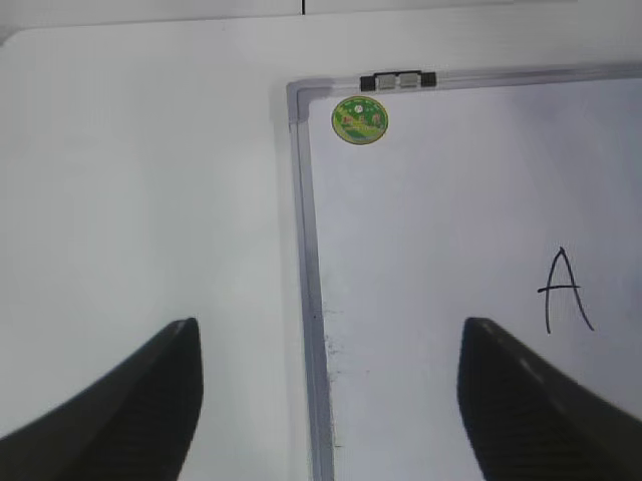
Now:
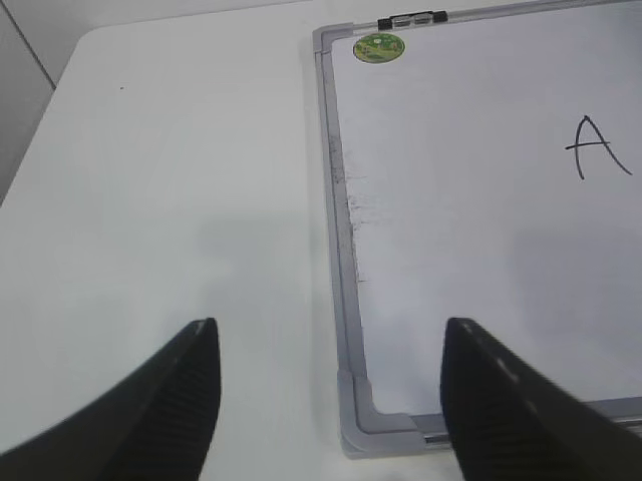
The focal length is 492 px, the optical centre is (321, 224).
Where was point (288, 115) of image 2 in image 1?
[261, 213]
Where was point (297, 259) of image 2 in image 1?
[275, 415]
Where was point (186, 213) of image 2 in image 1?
hidden
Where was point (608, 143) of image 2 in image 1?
[577, 288]
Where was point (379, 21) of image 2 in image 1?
[362, 79]
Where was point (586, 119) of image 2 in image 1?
[561, 253]
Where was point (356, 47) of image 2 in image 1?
[335, 116]
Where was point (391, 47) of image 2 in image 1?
[373, 121]
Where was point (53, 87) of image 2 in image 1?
out of view
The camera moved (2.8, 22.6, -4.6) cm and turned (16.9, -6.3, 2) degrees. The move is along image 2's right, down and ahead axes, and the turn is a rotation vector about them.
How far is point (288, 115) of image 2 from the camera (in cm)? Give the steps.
Same point in image 1: (261, 213)
Lens distortion: small
Without the rotation = (261, 213) rotated by (-16.9, 6.3, -2) degrees = (317, 362)
Parallax in y = 362 - 115 = 247 px
Pixels from centre = 362 - 224 = 138 px
Depth = (focal length * move down - pixels from centre * move ahead) / parallax = (492 * 22.6 - 138 * (-4.6)) / 247 = (11119.2 - (-634.8)) / 247 = 11754 / 247 = 47.6 cm
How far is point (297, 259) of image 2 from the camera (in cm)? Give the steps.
Same point in image 1: (275, 415)
Lens distortion: small
Without the rotation = (275, 415) rotated by (-16.9, 6.3, -2) degrees = (337, 610)
Parallax in y = 610 - 259 = 351 px
Pixels from centre = 610 - 224 = 386 px
Depth = (focal length * move down - pixels from centre * move ahead) / parallax = (492 * 22.6 - 386 * (-4.6)) / 351 = (11119.2 - (-1775.6)) / 351 = 12894.8 / 351 = 36.7 cm
